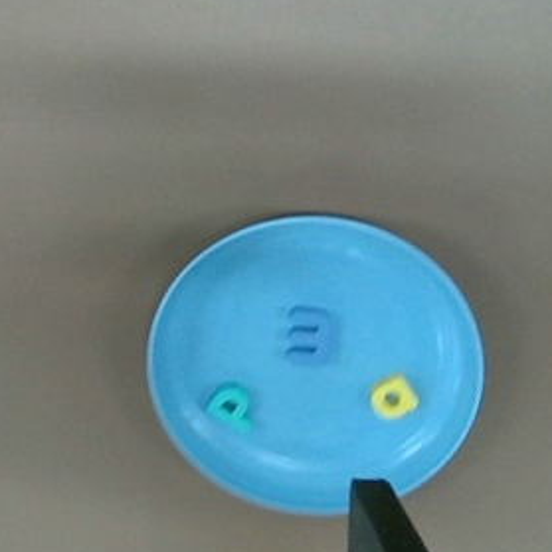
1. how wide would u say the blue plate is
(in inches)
Around 7.7 inches across.
